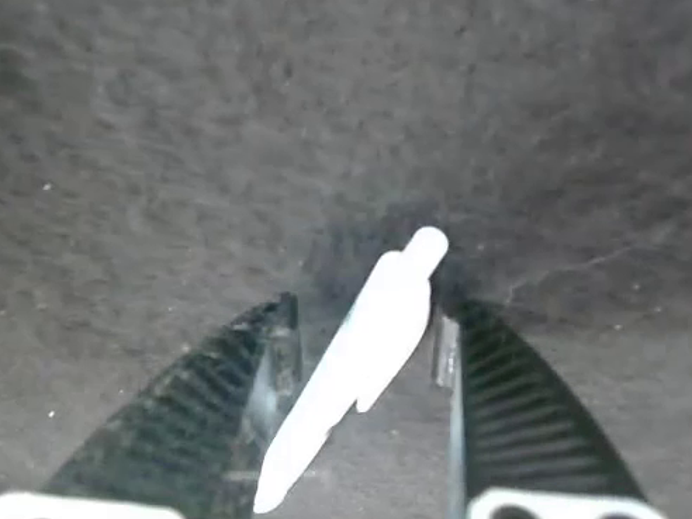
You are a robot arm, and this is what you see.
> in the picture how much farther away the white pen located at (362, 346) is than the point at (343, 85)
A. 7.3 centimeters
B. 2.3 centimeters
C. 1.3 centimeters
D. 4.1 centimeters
D. 4.1 centimeters
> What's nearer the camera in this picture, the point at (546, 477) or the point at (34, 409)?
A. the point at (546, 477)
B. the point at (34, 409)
A. the point at (546, 477)
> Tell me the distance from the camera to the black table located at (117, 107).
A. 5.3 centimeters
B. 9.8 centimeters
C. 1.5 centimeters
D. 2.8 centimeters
B. 9.8 centimeters
